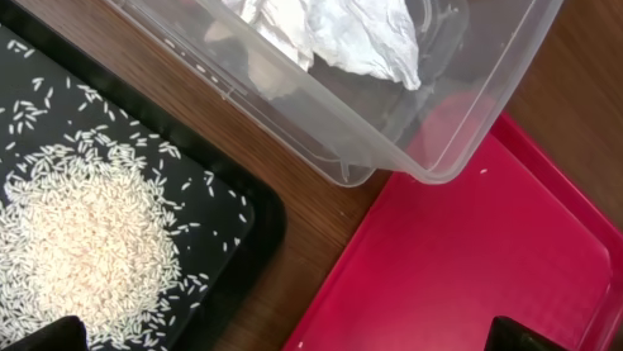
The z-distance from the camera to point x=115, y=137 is 25 cm.
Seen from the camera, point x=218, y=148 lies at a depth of 27 cm.
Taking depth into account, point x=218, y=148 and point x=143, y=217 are 7 cm apart.
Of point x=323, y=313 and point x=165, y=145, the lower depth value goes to point x=165, y=145.
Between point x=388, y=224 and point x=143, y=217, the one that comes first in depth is point x=143, y=217.
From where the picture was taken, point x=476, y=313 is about 36 cm away.
